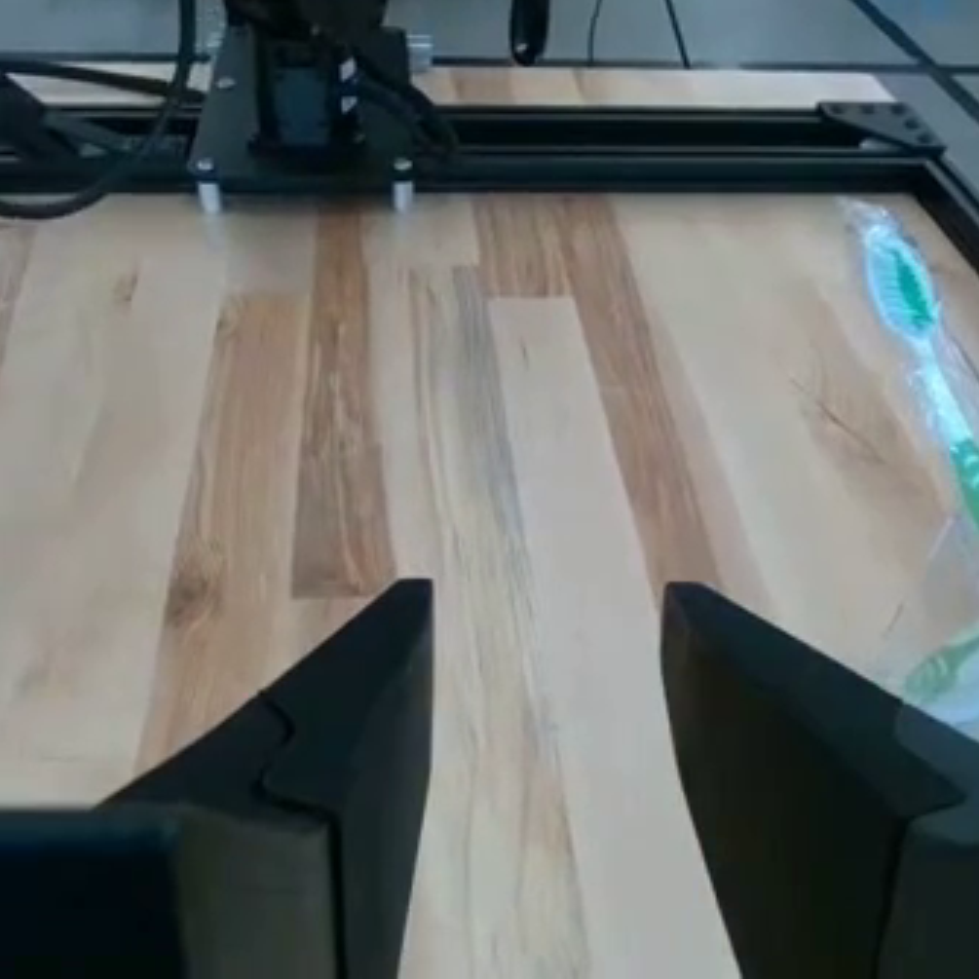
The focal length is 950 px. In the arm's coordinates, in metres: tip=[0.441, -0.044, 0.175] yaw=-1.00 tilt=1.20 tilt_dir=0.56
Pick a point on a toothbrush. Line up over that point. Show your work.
Toothbrush: at (904, 293)
Where the gripper would land: below the image
Gap right in the image ≈ 0.108 m
Gap up in the image ≈ 0.144 m
Image right, in the arm's axes = (cos(yaw), sin(yaw)) = (cos(-1.00), sin(-1.00)) = (0.540, -0.841)
Image up, in the arm's axes = (-sin(yaw), cos(yaw)) = (0.841, 0.540)
Move = gap right × image right + gap up × image up = 0.108 × (0.540, -0.841) + 0.144 × (0.841, 0.540) = (0.179, -0.013) m
Target = tip + move = (0.441, -0.044) + (0.179, -0.013) = (0.620, -0.057) m
Length of the move = √(0.179² + (-0.013)²) = 0.179 m
Already lined up (within 0.02 m)? 0.179 ≥ 0.02, so no
